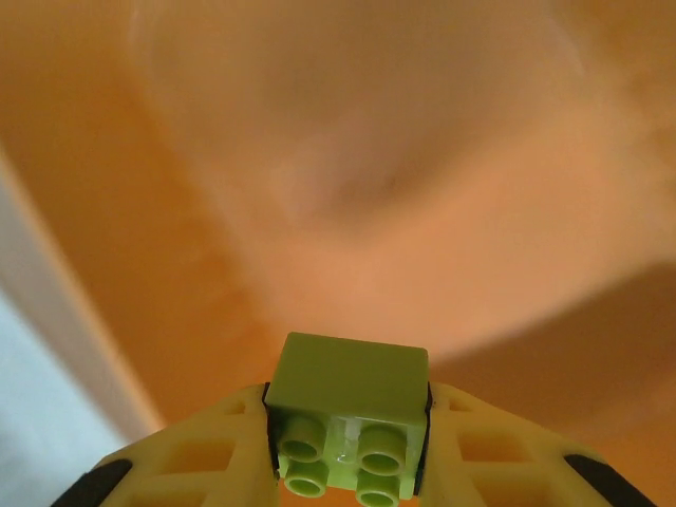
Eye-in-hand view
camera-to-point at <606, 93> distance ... 12.0 centimeters.
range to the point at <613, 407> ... 14.0 centimeters.
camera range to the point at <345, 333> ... 16.0 centimeters.
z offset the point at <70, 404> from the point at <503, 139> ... 7.7 centimeters.
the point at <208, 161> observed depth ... 15.9 centimeters.
